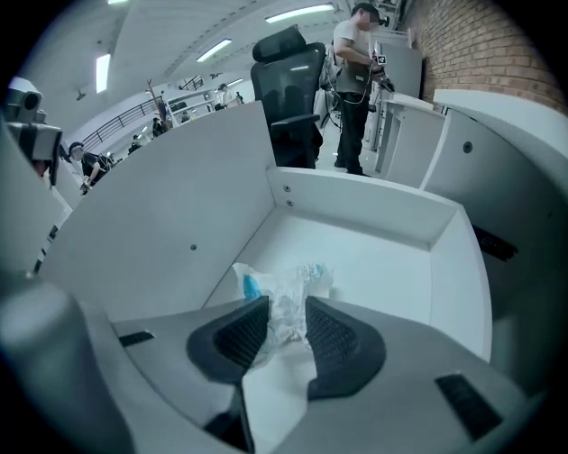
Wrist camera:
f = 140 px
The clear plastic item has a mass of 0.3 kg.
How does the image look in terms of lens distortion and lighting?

It is a brightly lit wide-angle view with strong fisheye distortion and dark corners.

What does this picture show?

A gripper with black fingertips is at a crinkled, clear plastic item with blue markings in a white drawer or box, with an office chair and people in a large room behind.

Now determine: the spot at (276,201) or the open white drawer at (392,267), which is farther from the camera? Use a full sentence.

Of the spot at (276,201) and the open white drawer at (392,267), the one sitting further away is the spot at (276,201).

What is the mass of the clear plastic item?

0.3 kg

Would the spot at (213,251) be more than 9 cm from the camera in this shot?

yes

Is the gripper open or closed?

The gripper is partly open, with a gap between its two black fingertips.

